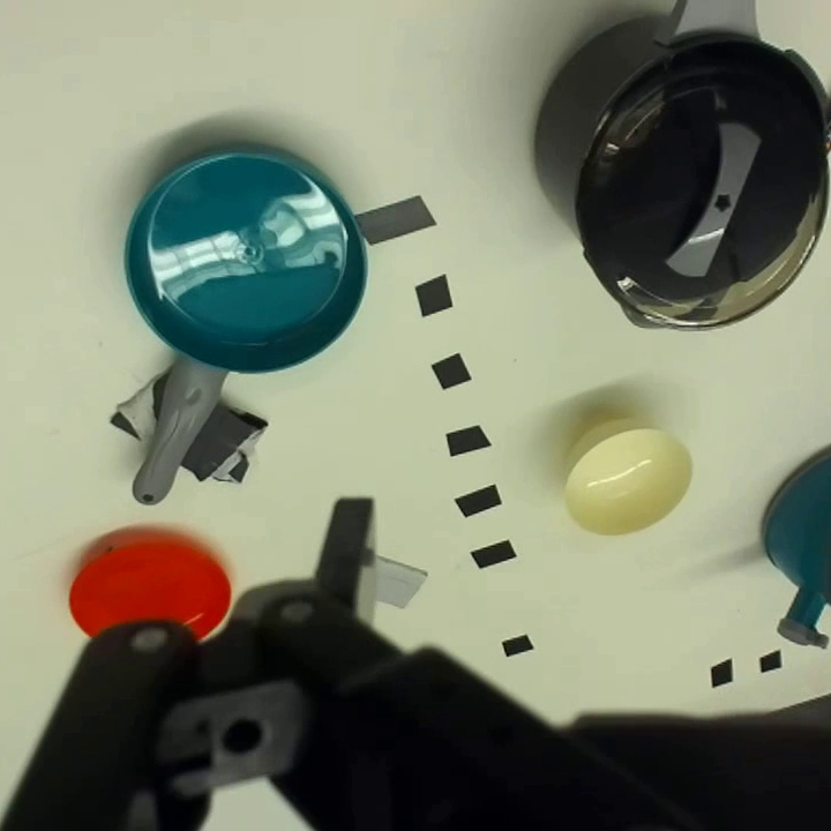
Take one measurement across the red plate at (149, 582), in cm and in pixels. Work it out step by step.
Physical size ~ 9.3 cm
Opposite edges: (72, 581), (230, 582)
Size in pixels = sqrt((230 - 72)**2 + (582 - 581)**2) = 158 px
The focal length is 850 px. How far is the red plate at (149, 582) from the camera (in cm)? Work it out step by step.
Distance from the camera = focal length * physical size / size in pixels = 850 * 9.3 / 158 = 50.0 cm
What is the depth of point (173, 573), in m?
0.52
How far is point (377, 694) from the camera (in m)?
0.09
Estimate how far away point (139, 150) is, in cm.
39.2
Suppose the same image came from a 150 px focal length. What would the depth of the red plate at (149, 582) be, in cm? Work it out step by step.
Distance from the camera = focal length * physical size / size in pixels = 150 * 9.3 / 158 = 8.8 cm
